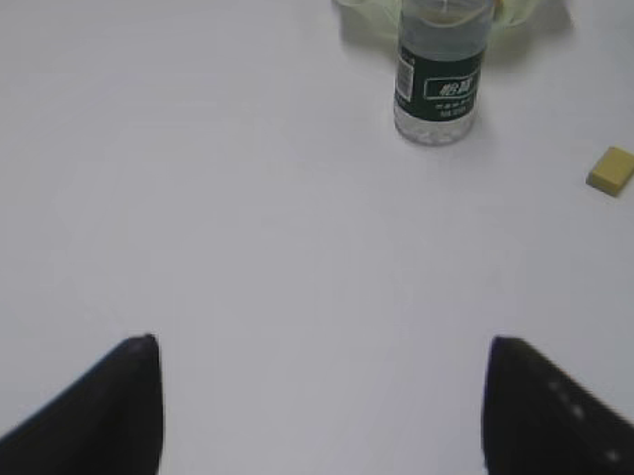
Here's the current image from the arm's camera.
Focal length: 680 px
Wiping the photo from its right edge toward its left edge, which gets reached sooner, the small yellow eraser at (x=616, y=166) or the bottle at (x=448, y=7)? -> The small yellow eraser.
If the photo were cut vertically halfway between the small yellow eraser at (x=616, y=166) and the bottle at (x=448, y=7), would the small yellow eraser at (x=616, y=166) be on the right or left piece? -> Right.
